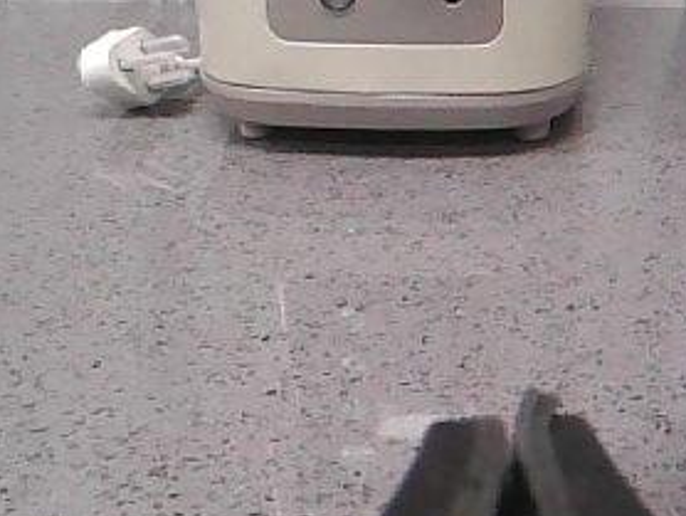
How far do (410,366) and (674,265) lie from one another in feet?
0.322

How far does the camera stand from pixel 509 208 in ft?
1.324

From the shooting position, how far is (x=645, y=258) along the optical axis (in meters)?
0.365

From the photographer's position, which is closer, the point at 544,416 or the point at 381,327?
the point at 544,416

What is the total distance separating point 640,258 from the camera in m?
0.365

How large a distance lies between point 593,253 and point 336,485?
139mm

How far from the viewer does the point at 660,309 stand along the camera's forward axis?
1.092 ft

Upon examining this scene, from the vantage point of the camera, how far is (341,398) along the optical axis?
30.1 centimetres

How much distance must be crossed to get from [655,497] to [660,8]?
18.31 inches

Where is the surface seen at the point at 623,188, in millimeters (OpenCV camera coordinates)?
(98, -24, 415)

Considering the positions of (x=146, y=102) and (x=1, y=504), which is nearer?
(x=1, y=504)

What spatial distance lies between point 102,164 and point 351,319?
159mm

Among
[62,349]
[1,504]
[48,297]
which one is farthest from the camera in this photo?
[48,297]

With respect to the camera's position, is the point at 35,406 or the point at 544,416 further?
the point at 35,406

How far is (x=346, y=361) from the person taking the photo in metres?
0.317

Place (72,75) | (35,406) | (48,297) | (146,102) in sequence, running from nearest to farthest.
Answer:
(35,406), (48,297), (146,102), (72,75)

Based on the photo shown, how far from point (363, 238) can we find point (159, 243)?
64mm

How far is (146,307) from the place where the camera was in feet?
1.152

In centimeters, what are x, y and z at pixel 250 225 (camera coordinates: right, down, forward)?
(-3.0, -1.1, 40.0)

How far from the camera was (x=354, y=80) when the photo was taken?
0.435m

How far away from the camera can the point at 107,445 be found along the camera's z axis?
288 mm

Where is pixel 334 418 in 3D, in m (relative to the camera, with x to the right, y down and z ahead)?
(-0.002, 0.038, 0.292)

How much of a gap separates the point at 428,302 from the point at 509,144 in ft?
0.442
